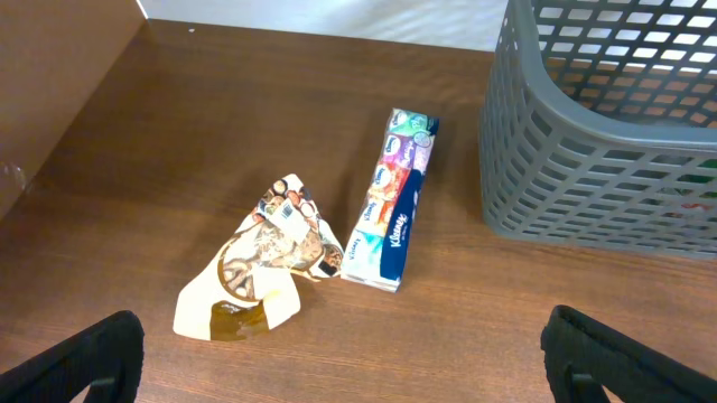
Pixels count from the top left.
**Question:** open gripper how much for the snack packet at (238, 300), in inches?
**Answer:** approx. 4.6 in

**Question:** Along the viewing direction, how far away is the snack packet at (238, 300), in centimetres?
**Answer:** approx. 42.3 cm

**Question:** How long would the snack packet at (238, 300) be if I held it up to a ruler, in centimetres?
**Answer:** approx. 19.1 cm

